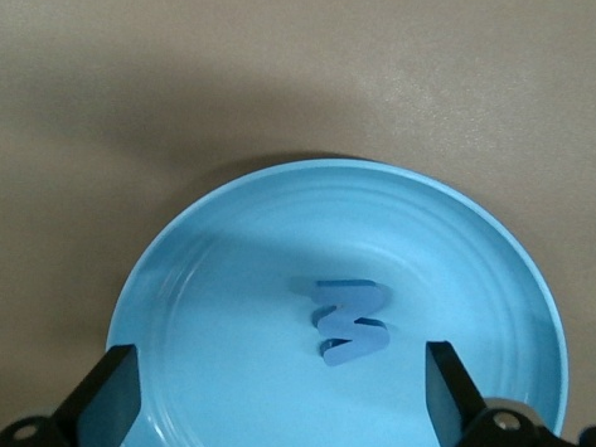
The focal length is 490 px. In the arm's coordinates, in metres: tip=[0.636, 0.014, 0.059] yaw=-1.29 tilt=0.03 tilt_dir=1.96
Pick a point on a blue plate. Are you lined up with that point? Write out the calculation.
Blue plate: at (241, 393)
Going straight down, the gripper lands at: (293, 287)
Gap right in the picture ≈ -0.025 m
Gap up in the picture ≈ -0.052 m
Picture right, in the arm's axes = (cos(yaw), sin(yaw)) = (cos(-1.29), sin(-1.29)) = (0.277, -0.961)
Picture up, in the arm's axes = (-sin(yaw), cos(yaw)) = (0.961, 0.277)
Move = gap right × picture right + gap up × picture up = -0.025 × (0.277, -0.961) + (-0.052) × (0.961, 0.277) = (-0.057, 0.010) m
Goal = tip + move = (0.636, 0.014) + (-0.057, 0.010) = (0.579, 0.024) m
Length of the move = √((-0.057)² + 0.010²) = 0.058 m
Lined up (within 0.02 m)? 0.058 ≥ 0.02, so no
